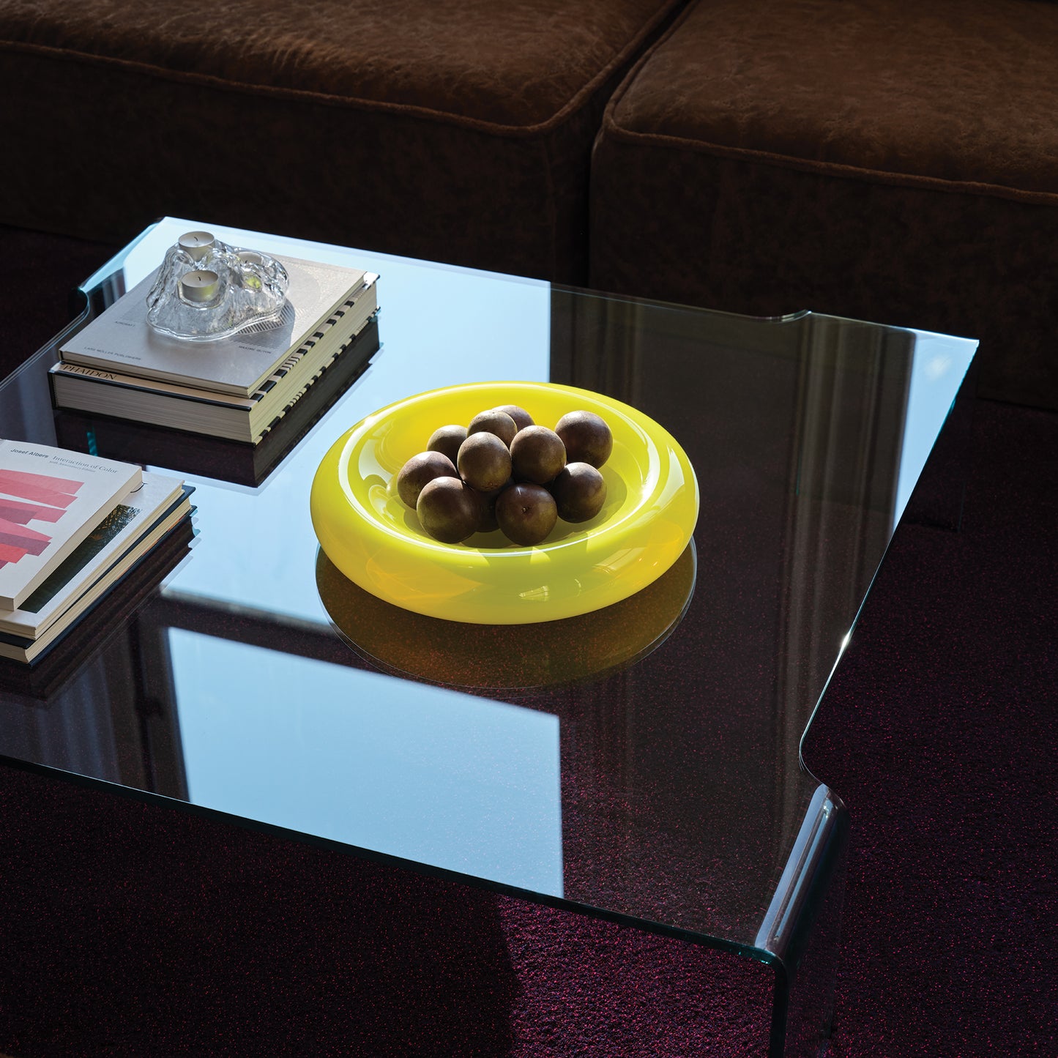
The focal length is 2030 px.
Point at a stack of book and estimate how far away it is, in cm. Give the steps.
Location: (219, 366)
Edges: (54, 395), (371, 318)
Span in pixels = √((371 - 54)² + (395 - 318)²) = 326 px
Real span ≈ 32.9 cm
Depth = focal length · real span / span in pixels = 2030 · 32.9 / 326 = 204.9 cm
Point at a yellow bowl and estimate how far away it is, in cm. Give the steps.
Location: (489, 560)
Edges: (314, 512), (695, 515)
Span in pixels = √((695 - 314)² + (515 - 512)²) = 381 px
Real span ≈ 33.5 cm
Depth = focal length · real span / span in pixels = 2030 · 33.5 / 381 = 178.5 cm
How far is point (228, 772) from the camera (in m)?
1.641
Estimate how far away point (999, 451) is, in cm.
261.3
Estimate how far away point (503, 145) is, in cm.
265.7
